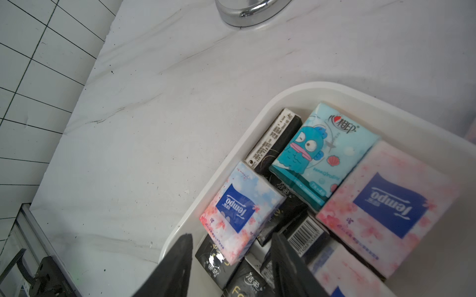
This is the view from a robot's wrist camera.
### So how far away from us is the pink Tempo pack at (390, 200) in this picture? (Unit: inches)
4.6

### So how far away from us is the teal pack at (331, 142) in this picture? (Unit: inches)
5.5

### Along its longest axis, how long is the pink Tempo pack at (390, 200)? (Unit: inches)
2.9

